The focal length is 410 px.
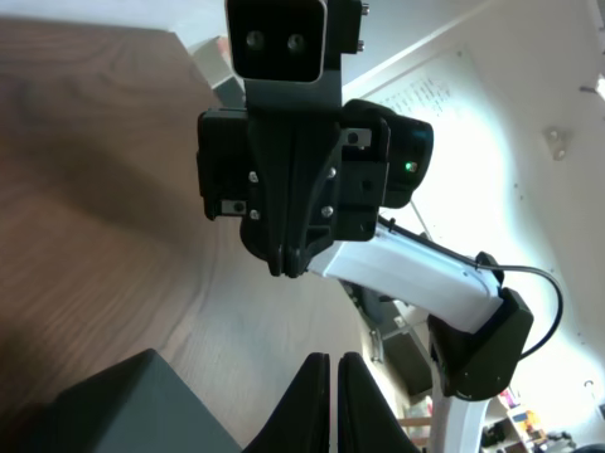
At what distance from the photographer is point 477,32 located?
252.5 centimetres

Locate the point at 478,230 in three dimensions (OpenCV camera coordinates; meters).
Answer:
(1.355, 0.034, 3.057)

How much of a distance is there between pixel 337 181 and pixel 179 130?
529 mm

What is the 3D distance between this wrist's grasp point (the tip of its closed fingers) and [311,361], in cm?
1.2

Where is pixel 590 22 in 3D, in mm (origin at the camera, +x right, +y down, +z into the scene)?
(1879, -1339, 2515)

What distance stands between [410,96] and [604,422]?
3.690 m

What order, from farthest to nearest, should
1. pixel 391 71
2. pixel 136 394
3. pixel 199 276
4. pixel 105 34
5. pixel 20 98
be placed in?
1. pixel 391 71
2. pixel 105 34
3. pixel 199 276
4. pixel 20 98
5. pixel 136 394

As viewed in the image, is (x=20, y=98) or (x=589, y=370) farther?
(x=589, y=370)

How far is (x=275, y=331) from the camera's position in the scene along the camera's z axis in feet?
2.054

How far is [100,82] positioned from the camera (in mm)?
534

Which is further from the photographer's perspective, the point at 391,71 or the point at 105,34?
the point at 391,71

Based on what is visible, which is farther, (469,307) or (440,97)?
(440,97)

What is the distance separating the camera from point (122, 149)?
1.661 feet

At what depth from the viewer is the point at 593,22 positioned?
251.4 cm

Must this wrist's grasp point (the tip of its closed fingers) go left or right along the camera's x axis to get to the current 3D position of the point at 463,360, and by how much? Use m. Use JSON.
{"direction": "right", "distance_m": 0.143}

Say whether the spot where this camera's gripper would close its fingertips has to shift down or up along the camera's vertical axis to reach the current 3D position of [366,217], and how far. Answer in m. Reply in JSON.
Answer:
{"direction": "up", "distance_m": 0.039}

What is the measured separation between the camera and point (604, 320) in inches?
130.52

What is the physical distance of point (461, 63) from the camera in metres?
2.598

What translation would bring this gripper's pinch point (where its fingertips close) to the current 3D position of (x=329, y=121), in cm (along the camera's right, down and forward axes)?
(0.8, -8.7, 11.2)

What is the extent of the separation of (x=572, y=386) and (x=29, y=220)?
4.473 meters

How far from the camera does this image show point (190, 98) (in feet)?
2.588

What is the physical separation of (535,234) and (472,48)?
4.920 ft

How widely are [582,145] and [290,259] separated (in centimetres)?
339.2

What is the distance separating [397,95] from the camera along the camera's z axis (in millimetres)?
2669

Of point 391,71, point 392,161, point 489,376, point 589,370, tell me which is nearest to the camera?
point 392,161

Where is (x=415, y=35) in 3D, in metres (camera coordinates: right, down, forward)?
(0.689, -1.164, 2.441)

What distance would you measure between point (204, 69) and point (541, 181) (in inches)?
107.57
